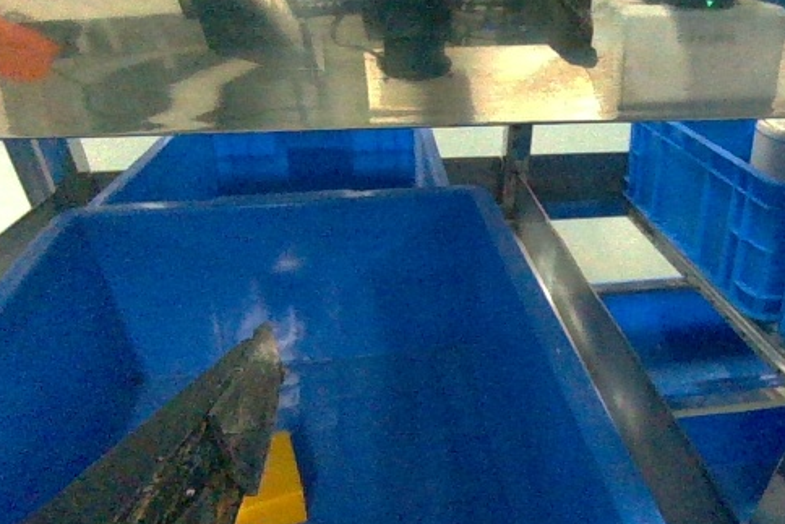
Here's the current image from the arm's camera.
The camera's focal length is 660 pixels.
In the gripper's forward direction, the gap from the tips to the yellow block measures 20.7 centimetres.
In the photo, the yellow block is found to the left of the gripper.
